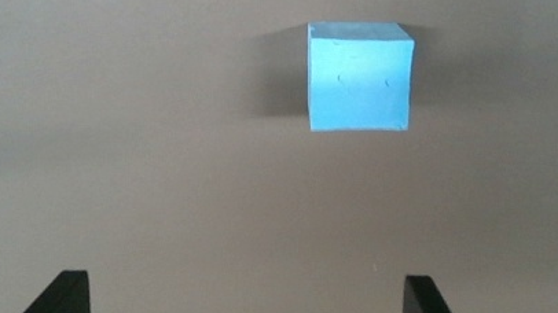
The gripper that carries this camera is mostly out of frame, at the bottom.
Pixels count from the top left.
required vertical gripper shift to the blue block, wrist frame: Up 0.075 m.
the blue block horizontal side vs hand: Right.
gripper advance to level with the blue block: 0.156 m.
